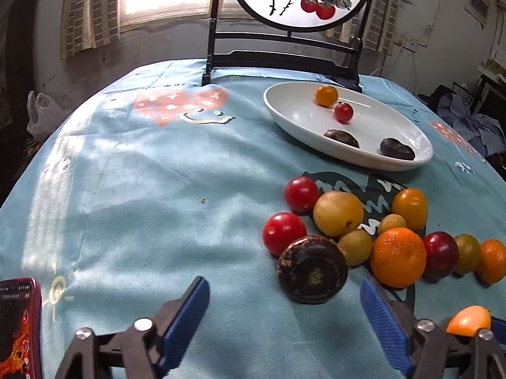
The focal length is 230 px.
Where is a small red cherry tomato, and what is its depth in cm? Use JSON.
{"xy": [283, 228], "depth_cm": 14.9}
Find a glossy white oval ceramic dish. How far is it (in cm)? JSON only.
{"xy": [293, 108], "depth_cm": 32.6}
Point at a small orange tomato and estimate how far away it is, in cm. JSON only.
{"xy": [326, 95], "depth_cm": 34.9}
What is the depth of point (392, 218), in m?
0.181
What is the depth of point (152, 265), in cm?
13.9
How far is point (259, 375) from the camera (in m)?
0.107
